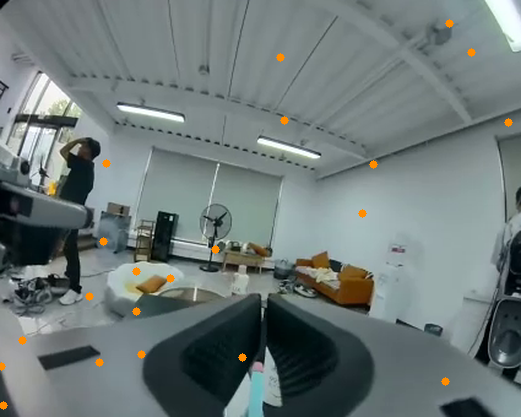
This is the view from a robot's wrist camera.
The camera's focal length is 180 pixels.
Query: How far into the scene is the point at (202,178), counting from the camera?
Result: 4.35m
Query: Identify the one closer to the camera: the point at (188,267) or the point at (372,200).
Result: The point at (372,200)
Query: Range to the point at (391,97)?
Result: 1.73m
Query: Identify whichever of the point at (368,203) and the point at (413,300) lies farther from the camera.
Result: The point at (368,203)
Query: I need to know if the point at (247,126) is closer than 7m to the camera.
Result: Yes
